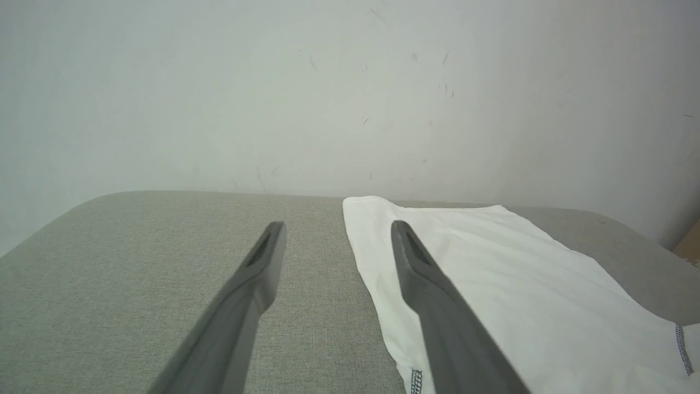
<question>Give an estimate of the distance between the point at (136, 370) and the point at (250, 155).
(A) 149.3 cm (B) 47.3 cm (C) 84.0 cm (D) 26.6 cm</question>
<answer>B</answer>
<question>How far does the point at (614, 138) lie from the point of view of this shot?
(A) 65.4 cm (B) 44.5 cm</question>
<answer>A</answer>
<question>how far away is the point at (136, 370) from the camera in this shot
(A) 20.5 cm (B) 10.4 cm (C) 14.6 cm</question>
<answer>A</answer>
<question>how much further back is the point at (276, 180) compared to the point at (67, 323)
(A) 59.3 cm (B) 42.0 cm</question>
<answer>B</answer>
